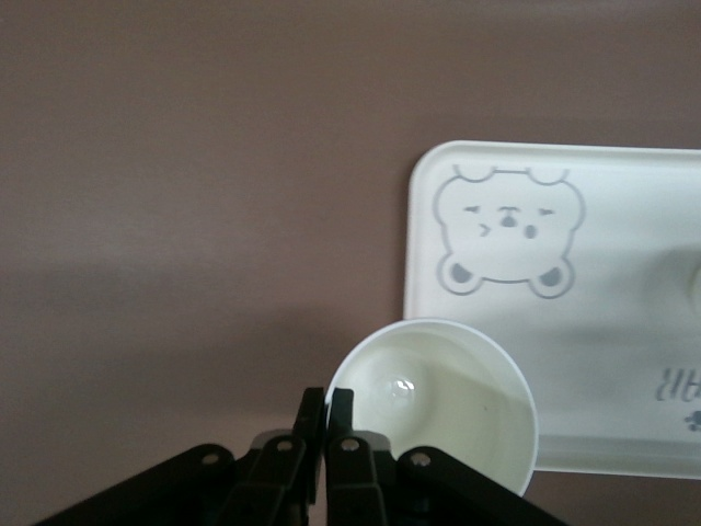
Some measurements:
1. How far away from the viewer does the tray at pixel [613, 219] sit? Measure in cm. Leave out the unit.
29.1
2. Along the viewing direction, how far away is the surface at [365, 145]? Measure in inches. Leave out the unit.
11.7
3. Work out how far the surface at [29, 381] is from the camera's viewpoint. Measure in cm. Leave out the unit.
30.8
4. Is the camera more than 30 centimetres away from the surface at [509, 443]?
no
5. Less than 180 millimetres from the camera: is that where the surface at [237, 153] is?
no
